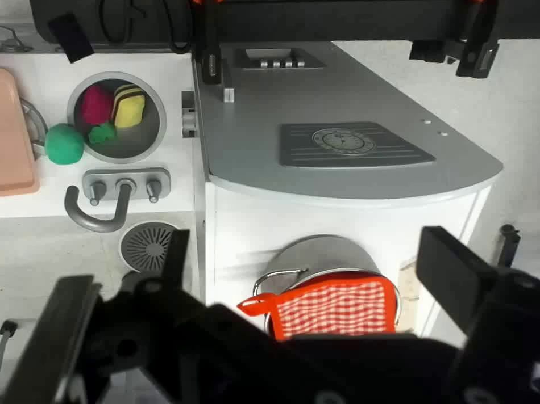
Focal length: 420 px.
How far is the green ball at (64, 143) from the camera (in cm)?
67.6
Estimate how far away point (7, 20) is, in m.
0.801
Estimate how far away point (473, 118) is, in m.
1.259
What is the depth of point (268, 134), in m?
0.404
